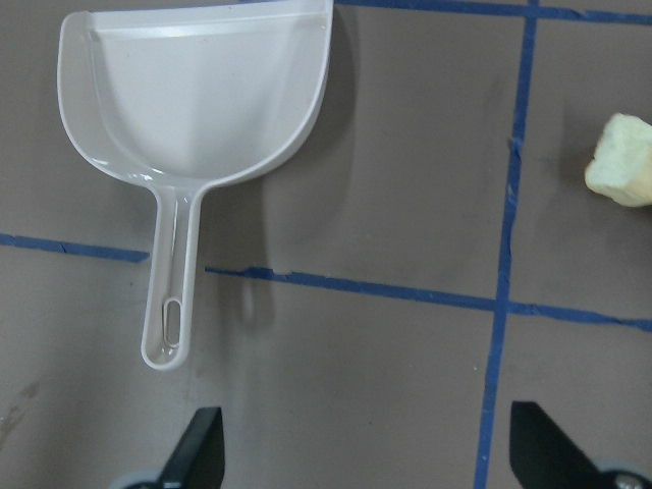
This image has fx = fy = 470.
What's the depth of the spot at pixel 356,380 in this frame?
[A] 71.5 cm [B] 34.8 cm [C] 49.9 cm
B
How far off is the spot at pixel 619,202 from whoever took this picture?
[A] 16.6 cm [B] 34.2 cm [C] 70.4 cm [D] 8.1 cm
B
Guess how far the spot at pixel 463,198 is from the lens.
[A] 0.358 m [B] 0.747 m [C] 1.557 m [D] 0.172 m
A
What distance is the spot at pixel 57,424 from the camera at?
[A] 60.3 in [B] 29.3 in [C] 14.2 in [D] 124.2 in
C
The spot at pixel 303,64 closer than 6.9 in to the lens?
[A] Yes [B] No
B
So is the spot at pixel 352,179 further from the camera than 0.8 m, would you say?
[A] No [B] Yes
A
